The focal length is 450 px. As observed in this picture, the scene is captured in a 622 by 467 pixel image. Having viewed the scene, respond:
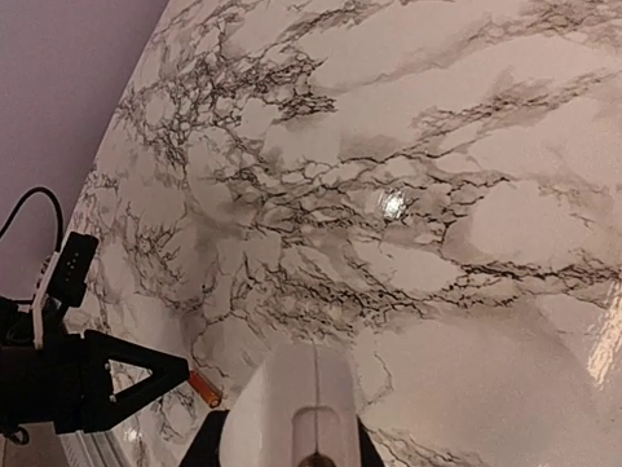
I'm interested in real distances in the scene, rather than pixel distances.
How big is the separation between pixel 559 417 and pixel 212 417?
164mm

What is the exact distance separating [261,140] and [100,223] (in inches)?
13.80

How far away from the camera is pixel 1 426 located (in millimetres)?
231

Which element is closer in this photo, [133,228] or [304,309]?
[304,309]

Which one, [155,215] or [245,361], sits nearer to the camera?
[245,361]

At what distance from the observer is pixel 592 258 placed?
18.1 centimetres

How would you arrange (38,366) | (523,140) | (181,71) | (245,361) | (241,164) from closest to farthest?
(523,140) → (38,366) → (245,361) → (241,164) → (181,71)

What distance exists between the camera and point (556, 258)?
0.636 feet

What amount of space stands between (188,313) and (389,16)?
303 mm

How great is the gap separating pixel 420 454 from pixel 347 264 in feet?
0.409

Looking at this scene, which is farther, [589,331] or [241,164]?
[241,164]

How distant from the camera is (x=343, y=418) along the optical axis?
0.063 meters

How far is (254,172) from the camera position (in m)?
0.375

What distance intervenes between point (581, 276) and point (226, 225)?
0.281m

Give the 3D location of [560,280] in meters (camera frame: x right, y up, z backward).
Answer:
(0.119, -0.024, -0.190)

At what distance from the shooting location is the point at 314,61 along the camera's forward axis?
0.362 meters

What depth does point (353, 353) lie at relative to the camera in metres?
0.259

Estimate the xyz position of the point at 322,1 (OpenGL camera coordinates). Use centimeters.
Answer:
(1.4, 21.5, -37.8)

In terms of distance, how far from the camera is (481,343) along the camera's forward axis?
0.686 feet

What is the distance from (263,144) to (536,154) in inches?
9.19

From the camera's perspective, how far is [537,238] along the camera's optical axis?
0.203 meters

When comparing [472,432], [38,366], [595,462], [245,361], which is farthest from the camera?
[245,361]

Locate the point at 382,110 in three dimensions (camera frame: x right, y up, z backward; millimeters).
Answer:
(50, 83, -296)
